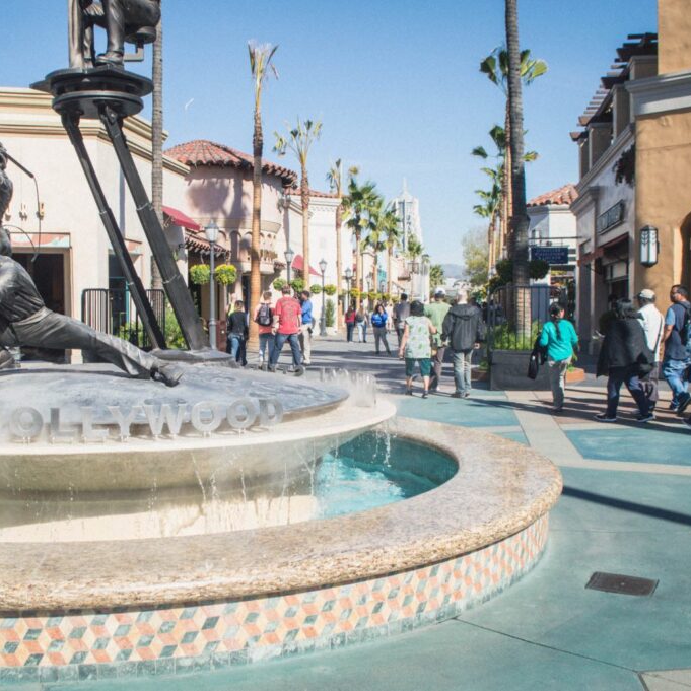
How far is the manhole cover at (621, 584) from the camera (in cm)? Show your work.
Opposite edges: (588, 580), (655, 589)
Actual span ~ 37.5 cm
Span in the image = sqrt((655 - 588)**2 + (589 - 580)**2) = 68 px
Focal length ~ 860 px
Depth = focal length * actual span / span in the image = 860 * 37.5 / 68 = 474.3 cm
